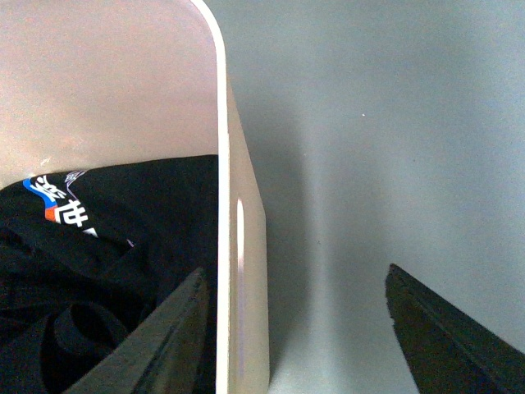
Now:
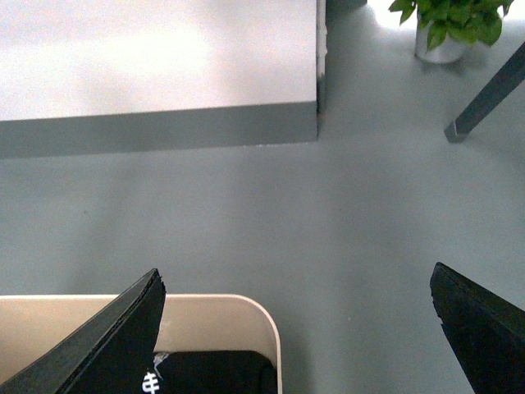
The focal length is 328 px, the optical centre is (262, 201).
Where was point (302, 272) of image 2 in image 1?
[292, 55]
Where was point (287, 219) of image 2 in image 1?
out of view
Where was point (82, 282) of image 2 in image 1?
out of view
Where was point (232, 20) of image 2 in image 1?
out of view
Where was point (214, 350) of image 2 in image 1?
[155, 159]
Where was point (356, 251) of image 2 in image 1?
[375, 19]
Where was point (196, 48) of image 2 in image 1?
out of view
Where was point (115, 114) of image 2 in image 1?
out of view
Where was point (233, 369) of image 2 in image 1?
[185, 182]
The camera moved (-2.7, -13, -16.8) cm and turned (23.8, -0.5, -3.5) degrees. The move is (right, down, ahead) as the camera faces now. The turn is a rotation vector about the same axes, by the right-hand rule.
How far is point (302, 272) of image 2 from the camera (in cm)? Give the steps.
In image 1: (292, 55)
Lens distortion: small
Without the rotation = (292, 55) rotated by (-23.8, 0.5, 3.5) degrees = (296, 202)
Parallax in y = 202 - 272 = -70 px
Pixels from centre = 202 - 201 = 1 px
Depth = (focal length × move down - pixels from centre × move ahead) / parallax = (328 × (-13) - 1 × (-16.8)) / (-70) = (-4264 - (-16.8)) / (-70) = -4247.2 / (-70) = 60.7 cm
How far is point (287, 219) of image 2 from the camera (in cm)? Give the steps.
In image 1: out of view, so can't triangulate
Depth ≈ 67.6 cm
